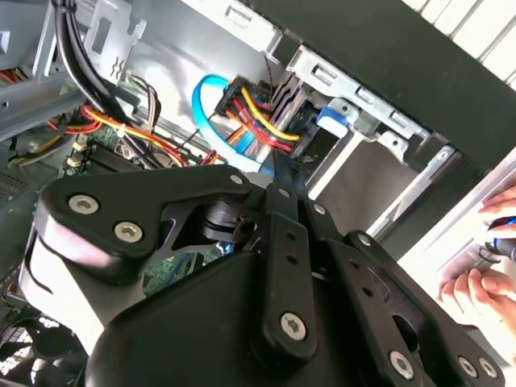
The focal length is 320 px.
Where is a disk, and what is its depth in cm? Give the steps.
Pixel: (310, 145)
Endpoints: (306, 147), (322, 159)
Size in the image = sqrt((322 - 306)**2 + (159 - 147)**2) = 20 px
Physical size ~ 1.2 cm
Distance = focal length * physical size / size in the image = 320 * 1.2 / 20 = 19.2 cm
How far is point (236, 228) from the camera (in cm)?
11.6
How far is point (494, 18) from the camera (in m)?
0.29
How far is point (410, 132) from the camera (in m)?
0.16
